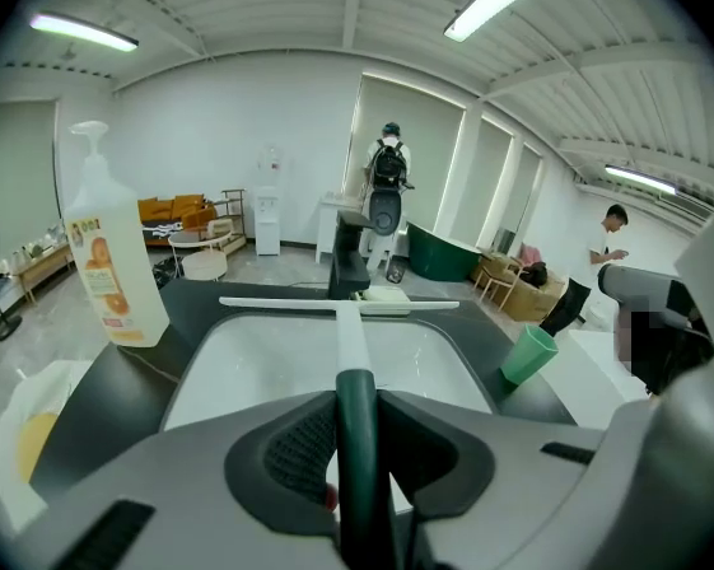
If you stretched a string from pixel column 481, row 209 straight to pixel column 276, row 225, how long would it be? Answer in a sentence. Answer: Pixel column 481, row 209 and pixel column 276, row 225 sit about 355 cm from each other.
Guess how far pixel column 316, row 239 is from the lens. Answer in a sentence. Answer: Pixel column 316, row 239 lies at roughly 298 cm from the camera.
Could you estimate how far pixel column 428, row 202 is from the camera? Answer in a sentence. Answer: Pixel column 428, row 202 lies at roughly 304 cm from the camera.
Say which is more distant from the camera: pixel column 237, row 345 or pixel column 276, row 225. Answer in a sentence. Answer: Depth comparison of pixel column 237, row 345 and pixel column 276, row 225: the farther is pixel column 276, row 225.
Of the two, pixel column 481, row 209 and pixel column 304, row 194, which one is farther back? Answer in a sentence. Answer: Looking at pixel column 481, row 209 and pixel column 304, row 194, the one further back is pixel column 481, row 209.
